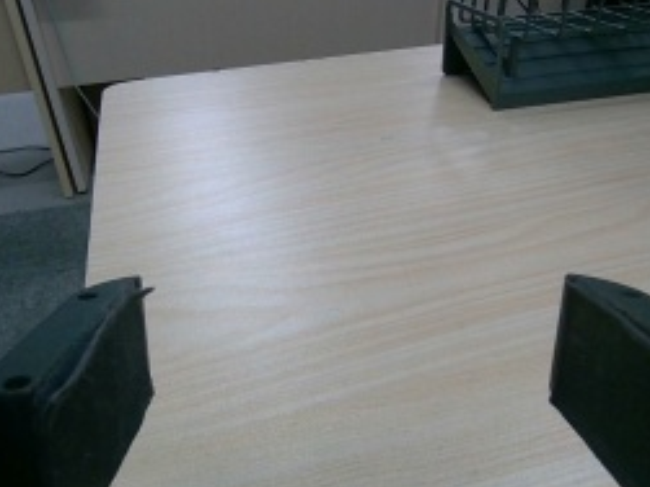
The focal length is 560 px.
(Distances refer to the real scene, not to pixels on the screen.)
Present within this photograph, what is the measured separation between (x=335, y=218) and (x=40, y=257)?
1.41 m

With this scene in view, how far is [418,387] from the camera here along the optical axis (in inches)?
8.04

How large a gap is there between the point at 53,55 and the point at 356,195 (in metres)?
1.54

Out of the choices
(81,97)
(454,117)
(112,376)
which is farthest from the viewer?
(81,97)

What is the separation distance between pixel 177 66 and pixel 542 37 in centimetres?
137.2

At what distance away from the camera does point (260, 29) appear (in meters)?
1.66

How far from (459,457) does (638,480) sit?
10.5cm

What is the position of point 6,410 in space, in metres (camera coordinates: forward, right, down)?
(0.063, -0.037, 0.019)

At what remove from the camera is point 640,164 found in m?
0.34

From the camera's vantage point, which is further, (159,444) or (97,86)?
(97,86)

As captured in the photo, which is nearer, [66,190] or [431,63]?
[431,63]

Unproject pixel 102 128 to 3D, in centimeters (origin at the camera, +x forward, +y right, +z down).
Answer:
(42.7, -17.0, -8.8)

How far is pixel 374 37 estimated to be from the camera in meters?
1.75

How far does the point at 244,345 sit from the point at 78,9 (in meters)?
1.59

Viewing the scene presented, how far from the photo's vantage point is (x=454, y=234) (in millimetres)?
286

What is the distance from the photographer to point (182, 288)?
0.838ft

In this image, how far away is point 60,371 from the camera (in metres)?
0.07

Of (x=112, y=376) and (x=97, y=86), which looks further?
(x=97, y=86)

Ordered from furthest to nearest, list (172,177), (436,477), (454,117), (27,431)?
1. (454,117)
2. (172,177)
3. (436,477)
4. (27,431)

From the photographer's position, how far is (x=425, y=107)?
0.43m

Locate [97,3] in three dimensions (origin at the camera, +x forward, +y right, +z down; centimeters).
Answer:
(152.6, -61.8, -64.8)

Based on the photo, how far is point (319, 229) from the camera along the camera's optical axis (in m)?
0.29

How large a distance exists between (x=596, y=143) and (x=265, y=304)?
255mm
